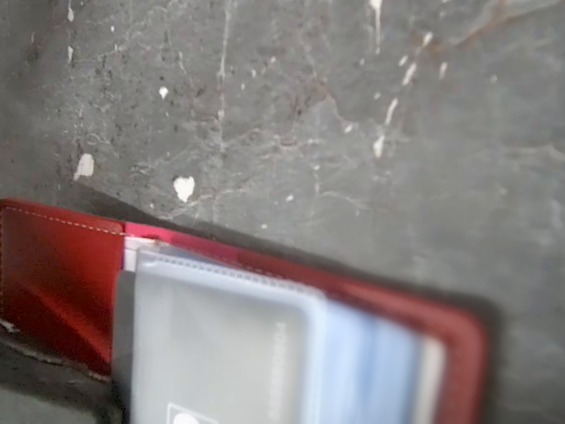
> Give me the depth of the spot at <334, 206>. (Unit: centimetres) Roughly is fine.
about 10 cm
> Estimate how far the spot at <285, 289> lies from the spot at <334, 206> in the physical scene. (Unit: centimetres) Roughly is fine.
about 2 cm
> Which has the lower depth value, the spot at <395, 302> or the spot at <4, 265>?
the spot at <395, 302>
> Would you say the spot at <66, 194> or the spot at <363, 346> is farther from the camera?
the spot at <66, 194>
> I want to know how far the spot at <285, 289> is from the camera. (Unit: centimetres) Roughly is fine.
about 10 cm
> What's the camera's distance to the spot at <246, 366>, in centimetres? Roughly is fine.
about 10 cm
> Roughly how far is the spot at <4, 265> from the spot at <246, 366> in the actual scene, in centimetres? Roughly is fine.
about 11 cm
